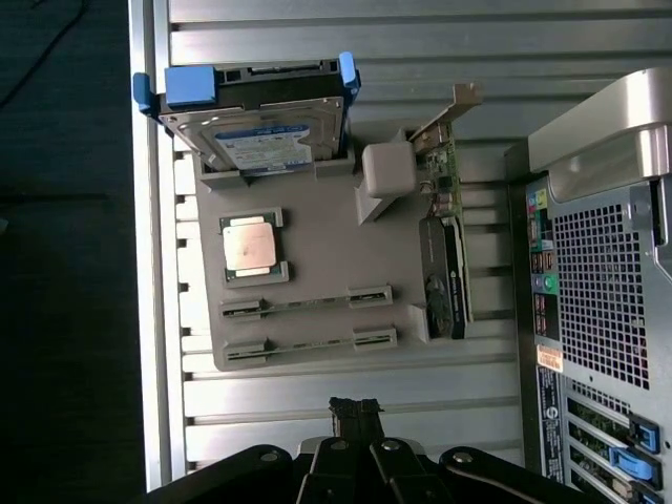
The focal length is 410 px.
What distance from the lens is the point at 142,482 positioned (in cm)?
117.4

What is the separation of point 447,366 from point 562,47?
321mm

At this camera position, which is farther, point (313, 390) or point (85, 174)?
point (85, 174)

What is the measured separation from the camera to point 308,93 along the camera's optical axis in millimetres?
221

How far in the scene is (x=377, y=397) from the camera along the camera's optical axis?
1.228ft

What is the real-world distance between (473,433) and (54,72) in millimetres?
1496

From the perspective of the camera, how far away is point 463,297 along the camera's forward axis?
0.975 ft

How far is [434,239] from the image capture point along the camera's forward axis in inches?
12.30

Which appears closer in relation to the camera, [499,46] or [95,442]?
[499,46]

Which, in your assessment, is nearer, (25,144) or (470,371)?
(470,371)

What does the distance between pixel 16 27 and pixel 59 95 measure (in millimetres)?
255

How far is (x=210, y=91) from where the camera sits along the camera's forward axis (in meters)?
0.214

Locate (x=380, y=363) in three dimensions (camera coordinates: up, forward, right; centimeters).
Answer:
(-9.7, 37.4, 4.1)

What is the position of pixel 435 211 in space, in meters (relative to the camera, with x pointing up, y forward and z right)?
(0.035, 0.318, 0.077)

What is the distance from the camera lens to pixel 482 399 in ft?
1.236

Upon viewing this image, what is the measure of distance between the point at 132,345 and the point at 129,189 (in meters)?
0.460

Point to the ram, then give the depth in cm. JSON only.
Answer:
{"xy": [309, 342], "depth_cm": 36.3}

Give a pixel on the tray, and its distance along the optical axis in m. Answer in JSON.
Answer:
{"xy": [315, 252], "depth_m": 0.365}

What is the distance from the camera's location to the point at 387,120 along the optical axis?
14.87 inches
